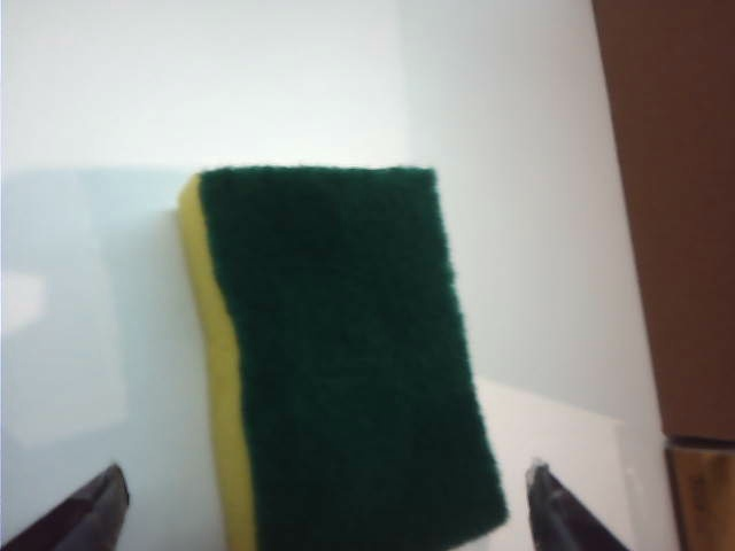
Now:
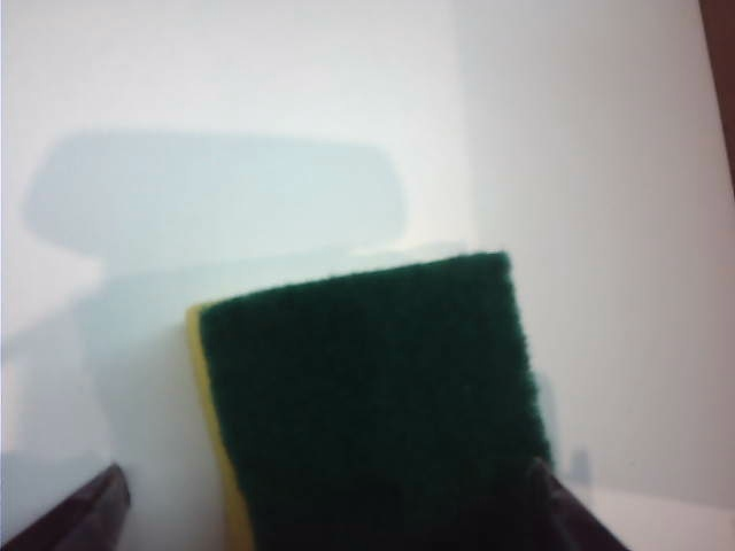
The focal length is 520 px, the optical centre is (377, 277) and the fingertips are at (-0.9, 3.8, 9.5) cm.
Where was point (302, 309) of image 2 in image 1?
[277, 185]
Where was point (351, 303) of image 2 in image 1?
[315, 187]
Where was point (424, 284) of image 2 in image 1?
[370, 183]
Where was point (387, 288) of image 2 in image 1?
[342, 181]
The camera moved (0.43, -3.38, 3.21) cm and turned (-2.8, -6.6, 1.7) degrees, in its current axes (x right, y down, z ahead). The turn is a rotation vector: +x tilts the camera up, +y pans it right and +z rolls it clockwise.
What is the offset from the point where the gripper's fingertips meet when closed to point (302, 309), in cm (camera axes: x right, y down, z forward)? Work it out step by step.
Match in image 1: (277, 185)
Lens distortion: small
Corrected for the turn = (277, 185) rotated by (2.8, 6.6, -1.7) degrees = (334, 162)
Parallax in y = 162 - 309 = -147 px
Pixels from centre = 162 - 277 = -115 px
Depth = (focal length * move down - pixels from centre * move ahead) / parallax = (520 * (-3.38) - (-115) * 3.21) / (-147) = (-1757.6 - (-369.15)) / (-147) = -1388.45 / (-147) = 9.4 cm
Right of the camera = (x - centre x) * depth / focal length = (302 - 377) * 9.4 / 520 = -1.4 cm
Down from the camera = (y - centre y) * depth / focal length = (309 - 277) * 9.4 / 520 = 0.6 cm
From the fingertips = (right, down, depth) - fingertips = (-1.4, 0.6, 9.4) - (-0.9, 3.8, 9.5) = (-0.5, -3.2, -0.1) cm
Between the fingers? no
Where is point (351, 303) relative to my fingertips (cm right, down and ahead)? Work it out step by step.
Match in image 1: (315, 187)
Lens distortion: small
Corrected for the turn = (315, 187) rotated by (2.8, 6.6, -1.7) degrees = (372, 162)
Parallax in y = 162 - 303 = -141 px
Pixels from centre = 162 - 277 = -115 px
Depth = (focal length * move down - pixels from centre * move ahead) / parallax = (520 * (-3.38) - (-115) * 3.21) / (-141) = (-1757.6 - (-369.15)) / (-141) = -1388.45 / (-141) = 9.8 cm
Right of the camera = (x - centre x) * depth / focal length = (351 - 377) * 9.8 / 520 = -0.5 cm
Down from the camera = (y - centre y) * depth / focal length = (303 - 277) * 9.8 / 520 = 0.5 cm
From the fingertips = (right, down, depth) - fingertips = (-0.5, 0.5, 9.8) - (-0.9, 3.8, 9.5) = (0.4, -3.3, 0.3) cm
Between the fingers? no
